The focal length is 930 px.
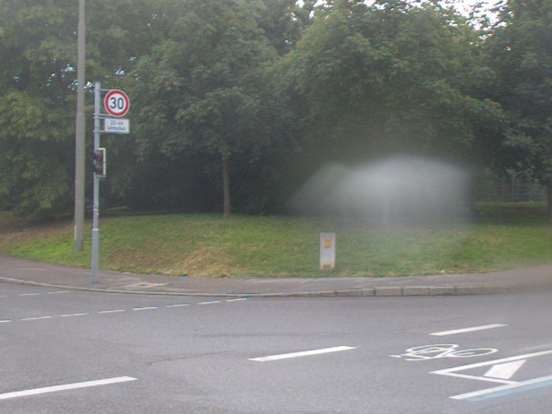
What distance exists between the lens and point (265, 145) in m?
30.6

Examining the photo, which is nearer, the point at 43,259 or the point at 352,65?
the point at 352,65

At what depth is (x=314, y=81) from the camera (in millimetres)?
28606

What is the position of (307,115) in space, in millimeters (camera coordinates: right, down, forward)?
(1012, -2742, 29214)

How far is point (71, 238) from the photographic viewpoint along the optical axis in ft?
106

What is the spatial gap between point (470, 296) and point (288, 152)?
54.5 feet

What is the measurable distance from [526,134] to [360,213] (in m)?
7.27

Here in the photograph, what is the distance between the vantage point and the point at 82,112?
29.1 meters

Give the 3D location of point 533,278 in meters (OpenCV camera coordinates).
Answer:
(5.33, 1.40, 19.08)

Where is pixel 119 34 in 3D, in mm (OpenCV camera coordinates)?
(-5860, -6170, 34995)

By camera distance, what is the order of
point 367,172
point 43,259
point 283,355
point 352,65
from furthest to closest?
1. point 367,172
2. point 43,259
3. point 352,65
4. point 283,355

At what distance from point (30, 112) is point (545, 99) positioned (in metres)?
17.6

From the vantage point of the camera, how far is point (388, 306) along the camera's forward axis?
52.4 ft

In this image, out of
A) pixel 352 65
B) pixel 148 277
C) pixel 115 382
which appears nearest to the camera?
pixel 115 382

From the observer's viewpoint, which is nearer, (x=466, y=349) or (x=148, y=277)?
(x=466, y=349)

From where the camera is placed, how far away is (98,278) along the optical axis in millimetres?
21240

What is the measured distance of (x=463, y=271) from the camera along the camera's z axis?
21061mm

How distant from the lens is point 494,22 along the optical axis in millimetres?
29111

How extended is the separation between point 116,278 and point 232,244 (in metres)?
3.53

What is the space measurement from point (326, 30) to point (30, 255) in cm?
1254

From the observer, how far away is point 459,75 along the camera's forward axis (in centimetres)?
2712

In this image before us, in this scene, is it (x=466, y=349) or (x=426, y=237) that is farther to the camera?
(x=426, y=237)

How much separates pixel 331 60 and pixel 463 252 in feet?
21.4
